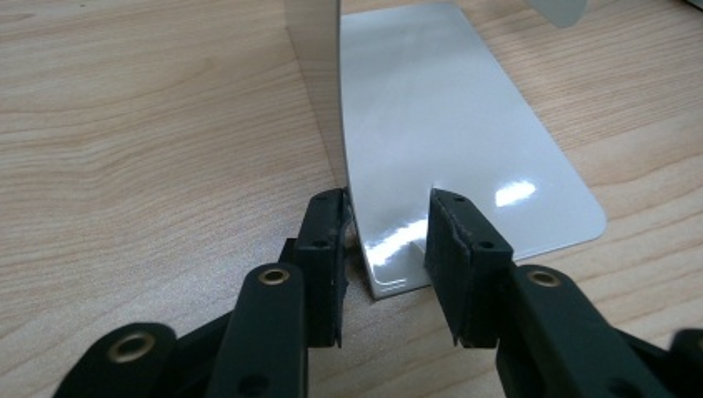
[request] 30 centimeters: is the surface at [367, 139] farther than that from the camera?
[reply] no
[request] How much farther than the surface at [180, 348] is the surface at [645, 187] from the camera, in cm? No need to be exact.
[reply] 7
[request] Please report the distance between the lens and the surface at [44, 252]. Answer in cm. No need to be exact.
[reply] 11
